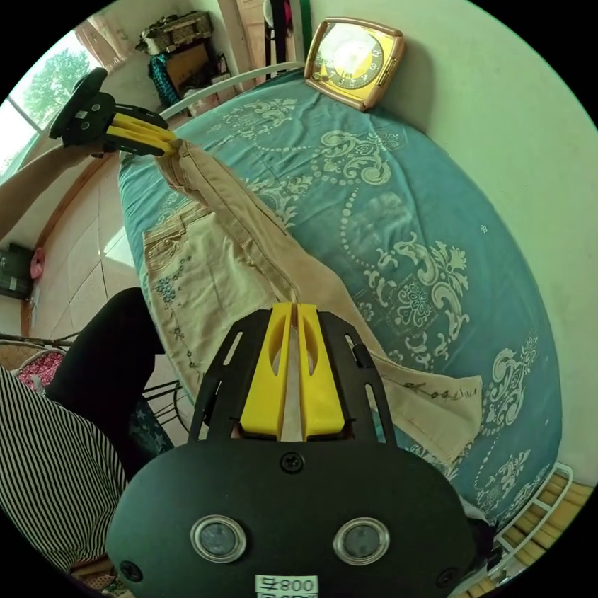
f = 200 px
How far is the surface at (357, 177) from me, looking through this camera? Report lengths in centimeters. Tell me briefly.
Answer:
The z-distance from the camera to the surface at (357, 177) is 42.1 centimeters.
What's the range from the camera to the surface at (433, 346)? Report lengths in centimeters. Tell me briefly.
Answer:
The distance from the camera to the surface at (433, 346) is 33.8 centimeters.
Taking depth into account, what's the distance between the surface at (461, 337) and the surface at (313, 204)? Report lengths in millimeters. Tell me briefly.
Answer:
Measured point to point, the surface at (461, 337) and the surface at (313, 204) are 429 millimeters apart.
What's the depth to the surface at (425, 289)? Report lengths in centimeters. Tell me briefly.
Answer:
The surface at (425, 289) appears at a camera distance of 36.2 centimeters.
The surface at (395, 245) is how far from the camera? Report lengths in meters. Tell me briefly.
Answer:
The depth of the surface at (395, 245) is 0.383 meters.
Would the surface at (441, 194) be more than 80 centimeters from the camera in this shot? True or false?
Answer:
false
